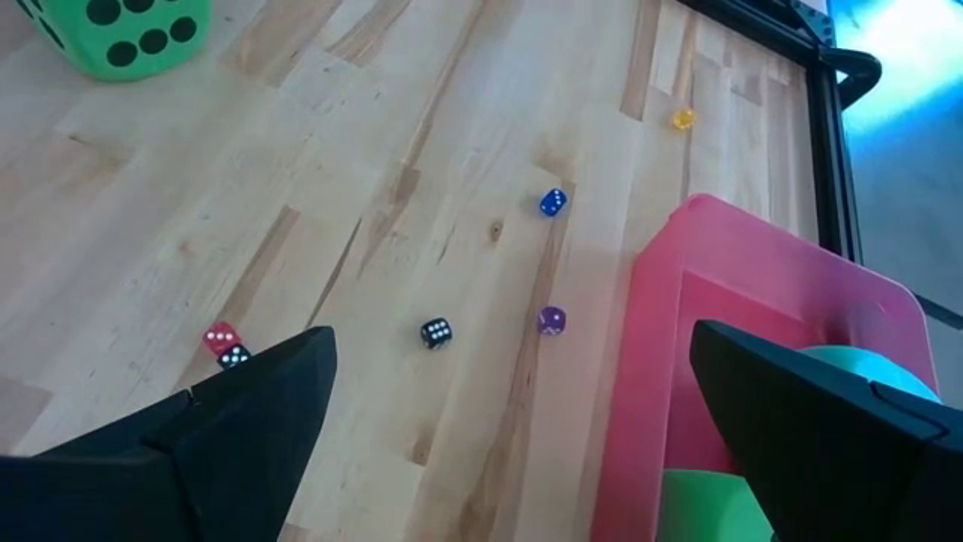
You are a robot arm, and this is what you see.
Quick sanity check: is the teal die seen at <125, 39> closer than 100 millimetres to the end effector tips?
no
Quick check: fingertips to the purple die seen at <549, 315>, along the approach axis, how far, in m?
0.180 metres
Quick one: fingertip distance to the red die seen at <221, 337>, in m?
0.197 metres
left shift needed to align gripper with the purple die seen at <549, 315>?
no
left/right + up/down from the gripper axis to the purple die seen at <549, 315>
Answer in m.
right: 0.033 metres, down: 0.077 metres
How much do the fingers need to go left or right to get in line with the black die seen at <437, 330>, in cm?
left: 3.4 centimetres
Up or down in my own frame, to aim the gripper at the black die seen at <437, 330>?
down
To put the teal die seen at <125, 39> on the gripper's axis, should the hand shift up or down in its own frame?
up
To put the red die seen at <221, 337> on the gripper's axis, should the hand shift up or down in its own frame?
down
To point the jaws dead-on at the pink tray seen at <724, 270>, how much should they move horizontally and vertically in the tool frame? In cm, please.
right: 16.7 centimetres, down: 6.9 centimetres
